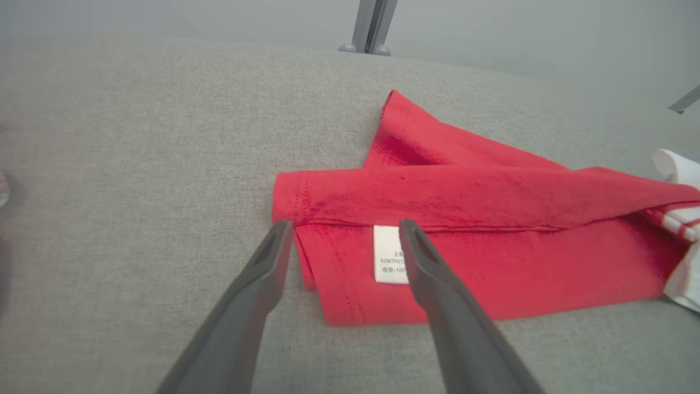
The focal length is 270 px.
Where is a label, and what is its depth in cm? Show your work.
Pixel: (389, 261)
Endpoints: (389, 226), (391, 283)
Span in the image = √((391 − 389)² + (283 − 226)²) = 57 px
Physical span ≈ 3.0 cm
Distance = focal length × physical span / span in the image = 270 × 3.0 / 57 = 14.2 cm
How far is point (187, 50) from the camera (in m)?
0.253
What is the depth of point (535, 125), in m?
0.280
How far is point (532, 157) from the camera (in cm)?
22.7
